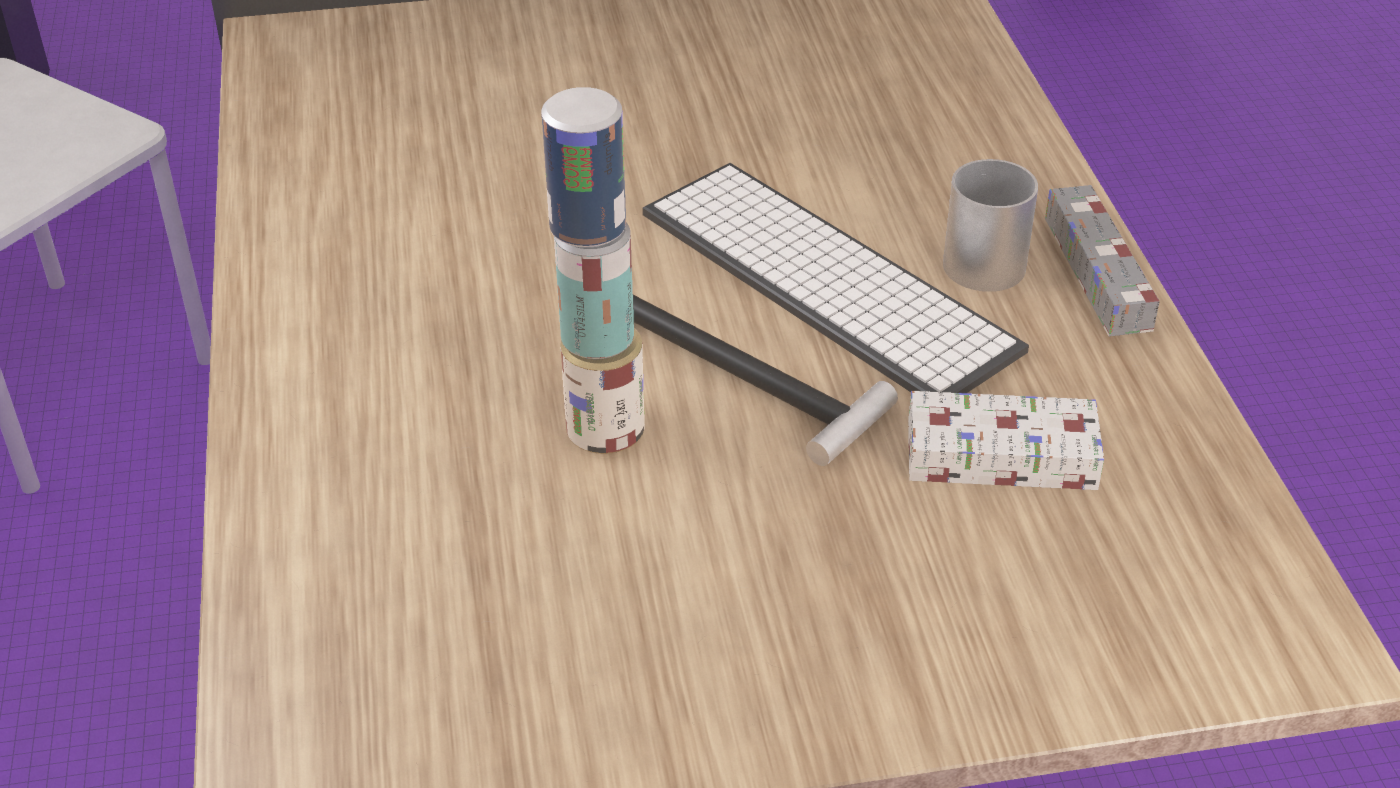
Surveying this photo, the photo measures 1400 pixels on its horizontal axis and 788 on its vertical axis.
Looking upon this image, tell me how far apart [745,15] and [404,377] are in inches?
31.04

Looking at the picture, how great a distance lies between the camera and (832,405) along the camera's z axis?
1681mm

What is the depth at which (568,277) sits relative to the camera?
1.544 m

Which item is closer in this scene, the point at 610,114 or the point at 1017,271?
the point at 610,114

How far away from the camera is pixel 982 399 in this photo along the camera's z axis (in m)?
1.665

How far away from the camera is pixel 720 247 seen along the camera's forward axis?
1.883 meters

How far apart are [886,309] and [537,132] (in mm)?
516

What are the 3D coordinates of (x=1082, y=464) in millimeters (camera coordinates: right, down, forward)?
(344, 63, 1610)

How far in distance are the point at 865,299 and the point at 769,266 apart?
0.363 feet

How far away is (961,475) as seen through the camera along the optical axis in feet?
5.349

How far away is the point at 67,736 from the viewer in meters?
2.476

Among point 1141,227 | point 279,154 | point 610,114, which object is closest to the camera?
point 610,114

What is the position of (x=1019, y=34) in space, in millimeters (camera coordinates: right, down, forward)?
(697, -785, 3912)

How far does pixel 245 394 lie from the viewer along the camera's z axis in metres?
1.733

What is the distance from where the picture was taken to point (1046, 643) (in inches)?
58.79

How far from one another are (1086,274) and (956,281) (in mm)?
132

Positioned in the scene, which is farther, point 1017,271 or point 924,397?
point 1017,271
